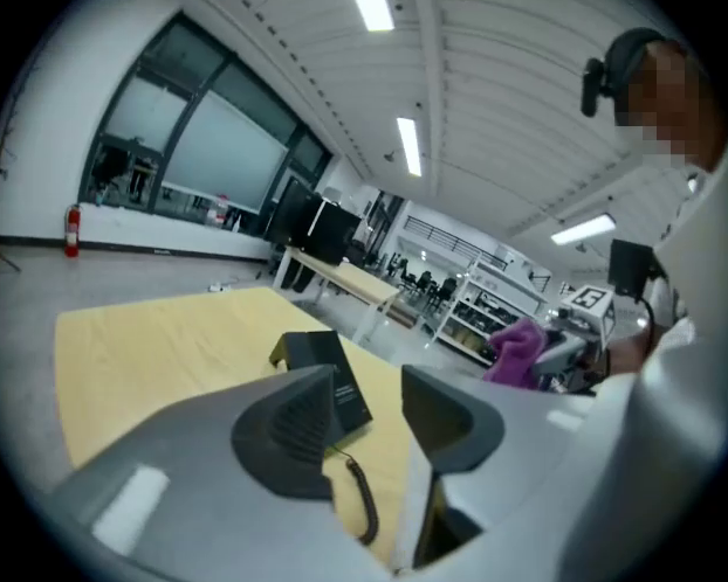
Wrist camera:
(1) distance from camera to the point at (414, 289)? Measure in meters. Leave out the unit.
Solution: 4.623
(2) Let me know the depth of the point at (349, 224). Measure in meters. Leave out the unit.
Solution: 1.357
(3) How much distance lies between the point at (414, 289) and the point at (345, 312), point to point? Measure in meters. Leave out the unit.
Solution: 2.656
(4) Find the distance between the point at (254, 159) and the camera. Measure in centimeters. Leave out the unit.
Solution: 191.9
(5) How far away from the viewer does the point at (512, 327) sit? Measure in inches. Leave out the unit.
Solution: 7.0
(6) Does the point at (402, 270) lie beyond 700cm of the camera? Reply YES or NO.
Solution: NO
